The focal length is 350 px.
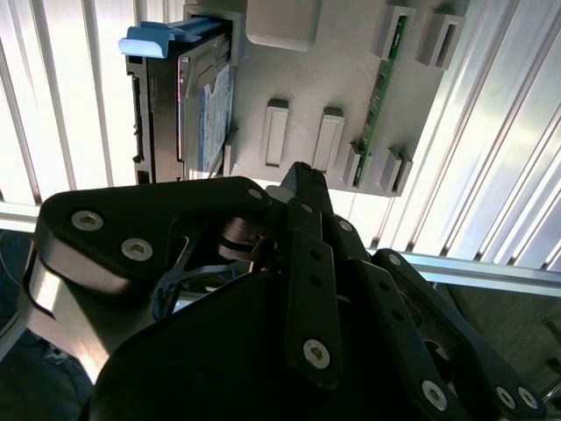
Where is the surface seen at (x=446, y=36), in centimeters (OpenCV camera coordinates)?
(12.3, -12.7, 25.3)

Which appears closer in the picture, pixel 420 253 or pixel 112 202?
pixel 112 202

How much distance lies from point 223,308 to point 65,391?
2.357 m

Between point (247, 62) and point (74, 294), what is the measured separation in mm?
240

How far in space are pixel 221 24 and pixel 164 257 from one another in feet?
0.623

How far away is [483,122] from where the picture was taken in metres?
0.299

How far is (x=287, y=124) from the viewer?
0.296 metres

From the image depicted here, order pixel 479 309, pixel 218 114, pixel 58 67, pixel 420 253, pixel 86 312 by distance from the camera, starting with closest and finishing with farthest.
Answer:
1. pixel 86 312
2. pixel 218 114
3. pixel 58 67
4. pixel 420 253
5. pixel 479 309

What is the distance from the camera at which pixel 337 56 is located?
267mm

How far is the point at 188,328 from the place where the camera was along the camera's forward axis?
2.67 inches

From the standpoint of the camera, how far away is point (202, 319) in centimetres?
7.1

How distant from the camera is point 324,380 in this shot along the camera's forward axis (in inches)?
2.40

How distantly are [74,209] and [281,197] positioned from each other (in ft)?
0.241

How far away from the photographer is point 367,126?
28.8cm

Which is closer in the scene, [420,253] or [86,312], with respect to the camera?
[86,312]

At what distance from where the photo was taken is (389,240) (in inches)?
14.61

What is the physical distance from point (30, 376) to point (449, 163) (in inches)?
90.93

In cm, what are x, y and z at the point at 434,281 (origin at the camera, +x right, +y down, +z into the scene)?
(18.0, 8.6, 40.1)

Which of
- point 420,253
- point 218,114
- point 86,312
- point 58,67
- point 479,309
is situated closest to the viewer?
point 86,312

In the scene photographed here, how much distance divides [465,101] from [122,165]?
1.033ft

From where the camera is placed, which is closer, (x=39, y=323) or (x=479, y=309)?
(x=39, y=323)

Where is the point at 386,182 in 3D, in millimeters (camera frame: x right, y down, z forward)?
(95, -23, 311)

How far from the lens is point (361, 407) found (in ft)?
0.215
